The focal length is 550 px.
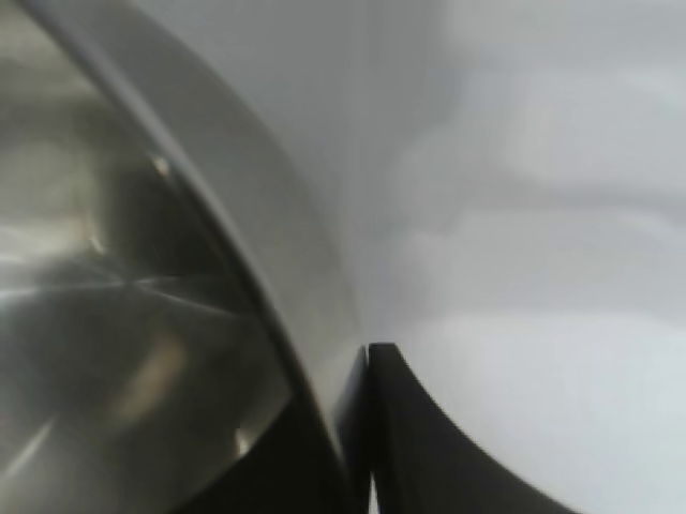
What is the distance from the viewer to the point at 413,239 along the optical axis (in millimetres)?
215

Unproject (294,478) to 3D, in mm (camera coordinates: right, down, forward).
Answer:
(-7, 30, 70)

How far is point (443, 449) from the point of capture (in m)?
0.078

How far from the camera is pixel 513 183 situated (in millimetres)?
197

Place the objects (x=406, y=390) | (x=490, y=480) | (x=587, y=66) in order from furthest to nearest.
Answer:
(x=587, y=66) → (x=406, y=390) → (x=490, y=480)

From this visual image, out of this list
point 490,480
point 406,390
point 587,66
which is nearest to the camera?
point 490,480

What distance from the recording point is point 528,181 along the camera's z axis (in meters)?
0.195

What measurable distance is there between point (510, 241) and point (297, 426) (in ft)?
0.451

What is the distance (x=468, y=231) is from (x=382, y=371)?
0.114m

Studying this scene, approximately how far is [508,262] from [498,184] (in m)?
0.029

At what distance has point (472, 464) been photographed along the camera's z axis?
0.074m

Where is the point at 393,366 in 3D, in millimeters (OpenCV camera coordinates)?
(9, 24, 106)

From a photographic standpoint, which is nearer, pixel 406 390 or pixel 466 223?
pixel 406 390

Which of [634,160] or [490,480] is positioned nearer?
[490,480]

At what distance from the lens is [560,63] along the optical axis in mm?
184

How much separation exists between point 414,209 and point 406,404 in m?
0.129

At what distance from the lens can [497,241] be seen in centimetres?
20.3

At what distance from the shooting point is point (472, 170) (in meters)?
0.201

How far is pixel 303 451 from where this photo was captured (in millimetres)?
78

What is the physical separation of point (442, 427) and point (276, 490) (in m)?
0.028

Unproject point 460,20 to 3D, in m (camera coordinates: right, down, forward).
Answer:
(0.040, -0.078, 0.192)

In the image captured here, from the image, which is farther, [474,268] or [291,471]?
[474,268]

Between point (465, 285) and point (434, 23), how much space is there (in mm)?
96
